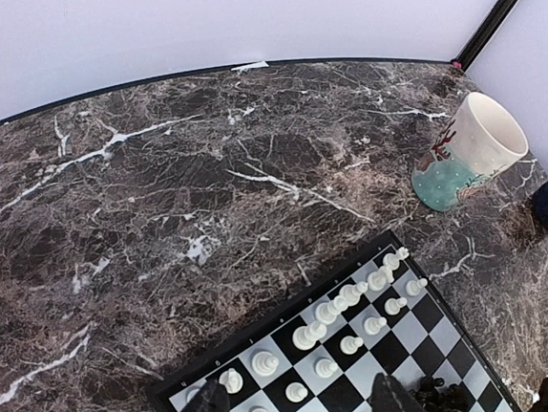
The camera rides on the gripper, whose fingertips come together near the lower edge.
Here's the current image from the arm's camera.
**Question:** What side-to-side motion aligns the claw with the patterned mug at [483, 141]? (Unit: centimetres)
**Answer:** right: 18.7

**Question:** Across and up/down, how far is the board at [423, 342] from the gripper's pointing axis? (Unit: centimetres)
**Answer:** right: 12.2, down: 13.7

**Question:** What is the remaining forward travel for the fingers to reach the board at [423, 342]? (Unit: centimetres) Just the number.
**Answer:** 15.1

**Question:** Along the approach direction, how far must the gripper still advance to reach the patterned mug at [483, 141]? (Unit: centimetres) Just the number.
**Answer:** 23.2

